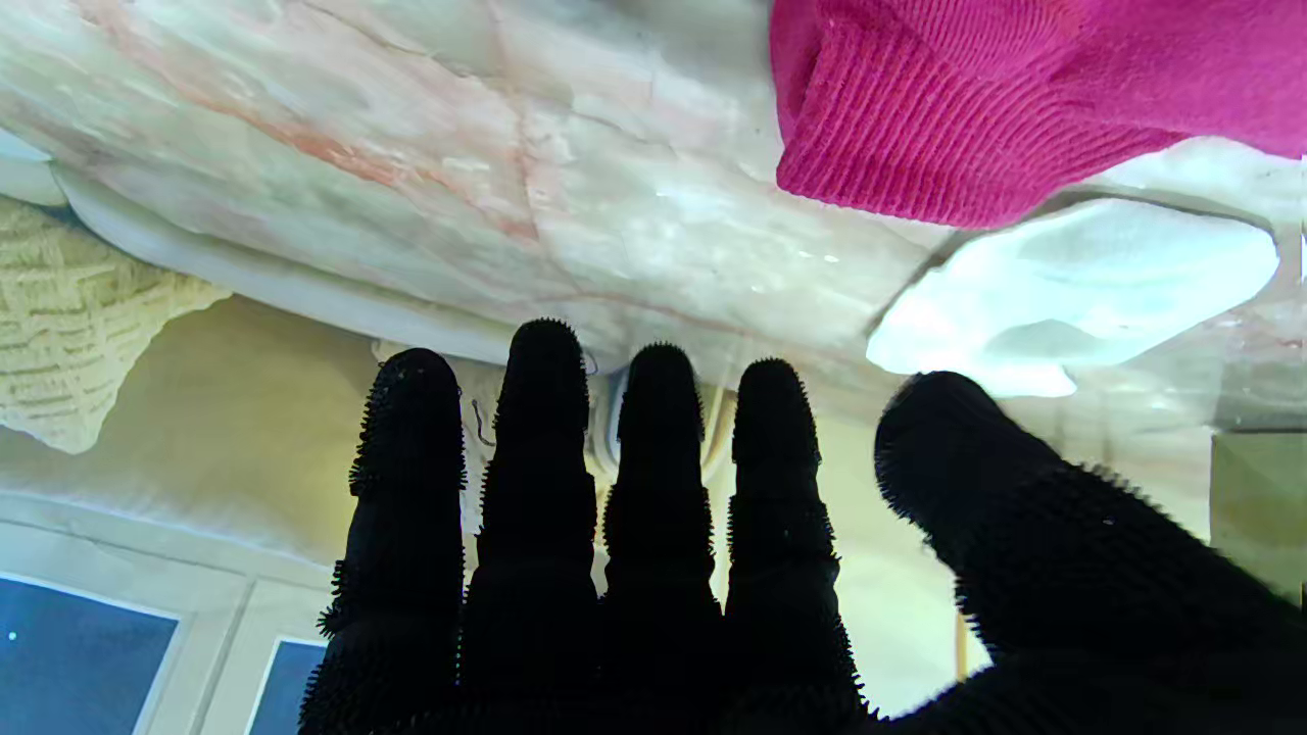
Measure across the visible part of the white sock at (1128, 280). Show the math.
True size ≈ 16.7 cm
Edge pixels: (878, 365), (1267, 233)
Size in the image = √((1267 - 878)² + (365 - 233)²) = 411 px
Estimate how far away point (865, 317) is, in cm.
26.6
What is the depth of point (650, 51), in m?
0.139
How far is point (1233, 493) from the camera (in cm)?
26.1
